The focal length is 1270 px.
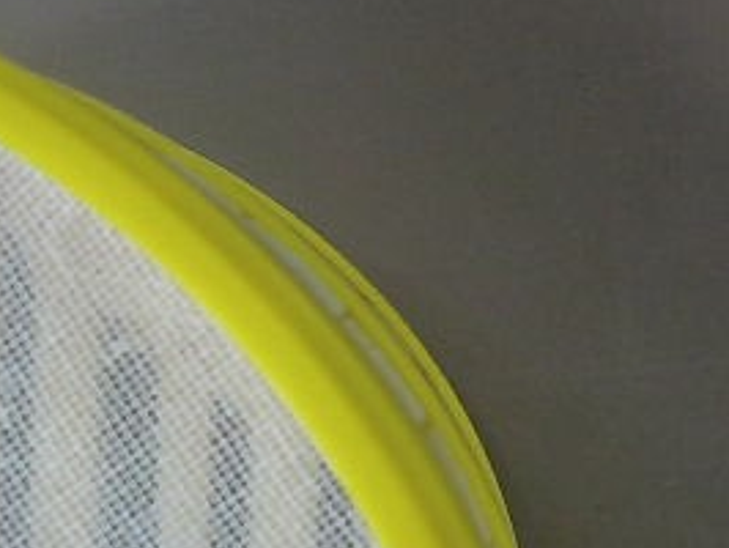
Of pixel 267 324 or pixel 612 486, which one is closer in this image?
pixel 267 324

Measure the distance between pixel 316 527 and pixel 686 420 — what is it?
0.369 feet

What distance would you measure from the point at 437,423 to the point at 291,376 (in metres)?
0.03

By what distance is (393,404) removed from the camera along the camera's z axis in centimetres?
12.3

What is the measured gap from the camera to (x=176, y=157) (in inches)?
5.36

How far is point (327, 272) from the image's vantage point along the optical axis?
15.8 centimetres

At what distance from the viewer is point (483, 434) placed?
244 mm

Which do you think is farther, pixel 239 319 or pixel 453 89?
pixel 453 89

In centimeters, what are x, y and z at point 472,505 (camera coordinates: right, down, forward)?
(1.1, 2.4, 12.7)

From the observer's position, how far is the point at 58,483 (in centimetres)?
15.6

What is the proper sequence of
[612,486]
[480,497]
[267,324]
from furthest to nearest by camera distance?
[612,486] → [480,497] → [267,324]

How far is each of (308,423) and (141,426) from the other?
40mm

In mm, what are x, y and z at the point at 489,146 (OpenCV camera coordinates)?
(24, -24, 245)

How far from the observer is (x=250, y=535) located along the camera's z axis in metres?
0.15

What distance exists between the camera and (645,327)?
0.791 feet

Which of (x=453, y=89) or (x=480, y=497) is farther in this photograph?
(x=453, y=89)

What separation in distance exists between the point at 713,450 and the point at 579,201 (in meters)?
0.06

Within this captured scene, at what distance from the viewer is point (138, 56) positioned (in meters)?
0.25

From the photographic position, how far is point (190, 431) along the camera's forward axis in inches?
6.02

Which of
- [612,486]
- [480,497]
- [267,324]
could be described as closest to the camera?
[267,324]

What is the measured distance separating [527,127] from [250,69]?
5.5 cm

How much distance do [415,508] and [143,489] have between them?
4.7 centimetres

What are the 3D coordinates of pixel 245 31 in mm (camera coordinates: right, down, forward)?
(-23, -46, 251)
